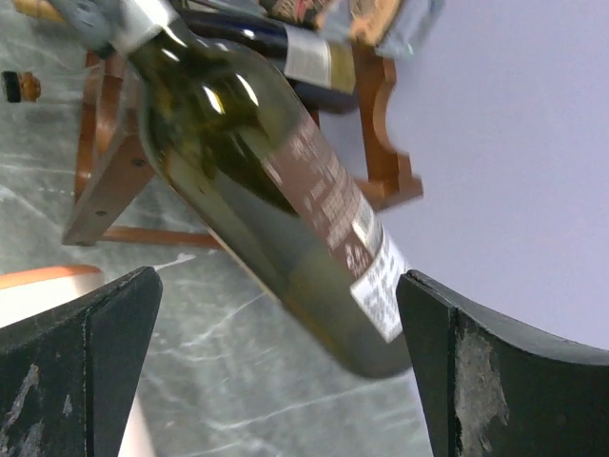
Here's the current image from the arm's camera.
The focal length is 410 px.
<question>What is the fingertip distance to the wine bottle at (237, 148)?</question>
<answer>2.2 in away.</answer>
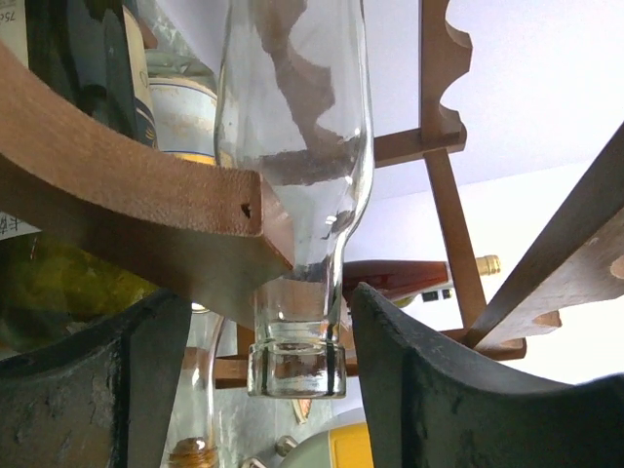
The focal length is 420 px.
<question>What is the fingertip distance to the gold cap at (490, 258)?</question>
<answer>16.6 in away.</answer>
